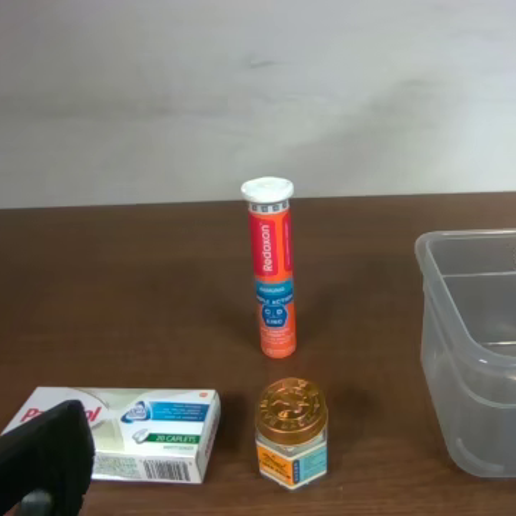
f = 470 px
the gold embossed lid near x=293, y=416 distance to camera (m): 0.25
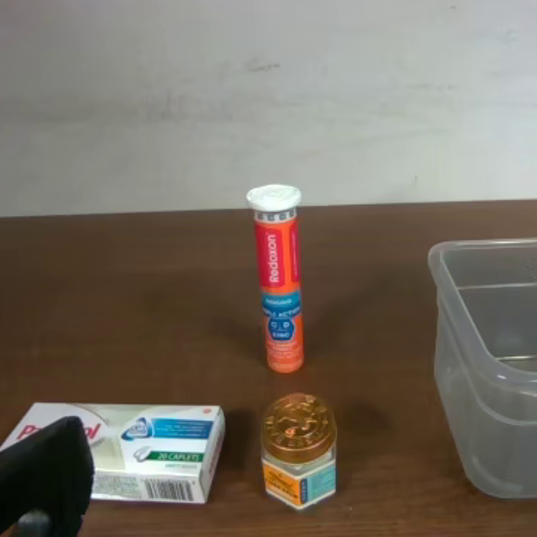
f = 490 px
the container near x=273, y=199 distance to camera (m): 0.29
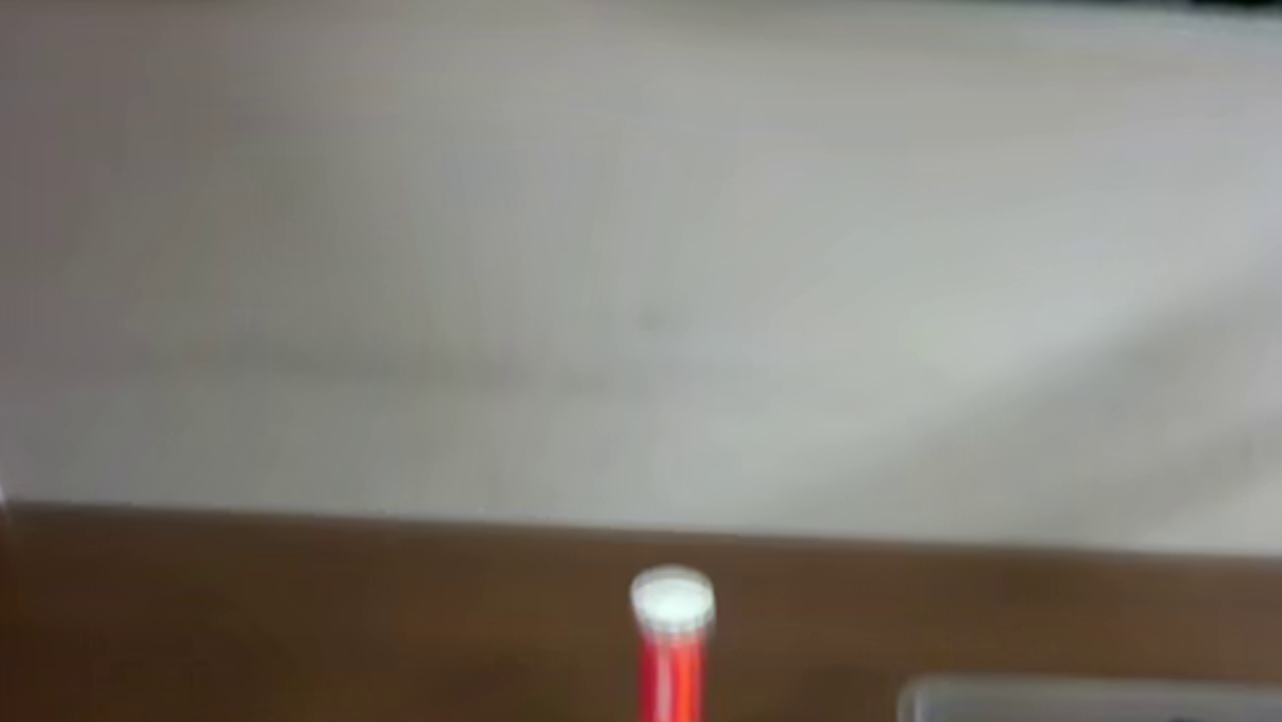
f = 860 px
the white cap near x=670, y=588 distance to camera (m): 0.35
